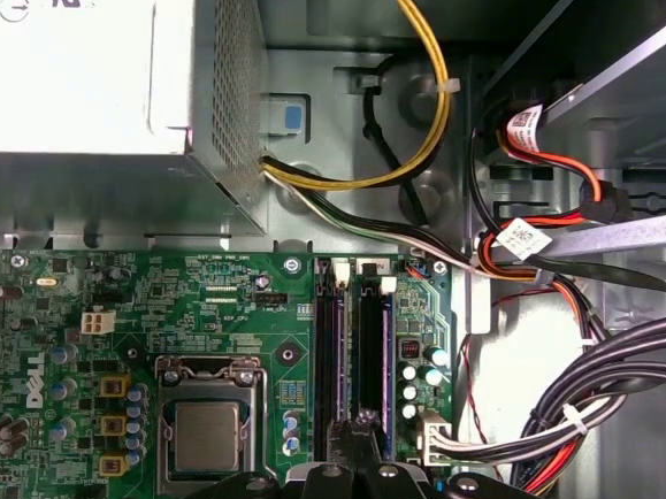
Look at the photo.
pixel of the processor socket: (207, 432)
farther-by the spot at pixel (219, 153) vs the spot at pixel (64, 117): 2.8 centimeters
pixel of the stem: No stem in view
